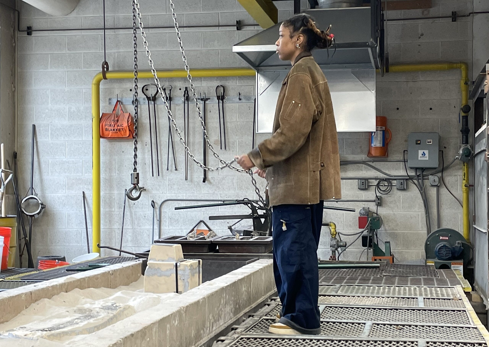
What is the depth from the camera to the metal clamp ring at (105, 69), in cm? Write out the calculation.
Edge pixels: (105, 60), (105, 79)
Actual size parallel to the image plane: about 22.5 cm
Size in the image = 79 - 60 = 19 px
Focal length: about 560 px
Distance = focal length * actual size / size in the image = 560 * 22.5 / 19 = 663.2 cm
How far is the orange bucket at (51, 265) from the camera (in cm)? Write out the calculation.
Edge pixels: (37, 265), (69, 263)
Actual size parallel to the image plane: about 28.8 cm
Size in the image = sqrt((69 - 37)^2 + (265 - 263)^2) = 32 px
Distance = focal length * actual size / size in the image = 560 * 28.8 / 32 = 504.0 cm
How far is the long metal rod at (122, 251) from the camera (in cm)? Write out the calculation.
Edge pixels: (97, 245), (147, 257)
Actual size parallel to the image plane: about 40.3 cm
Size in the image = sqrt((147 - 97)^2 + (257 - 245)^2) = 51 px
Distance = focal length * actual size / size in the image = 560 * 40.3 / 51 = 442.5 cm
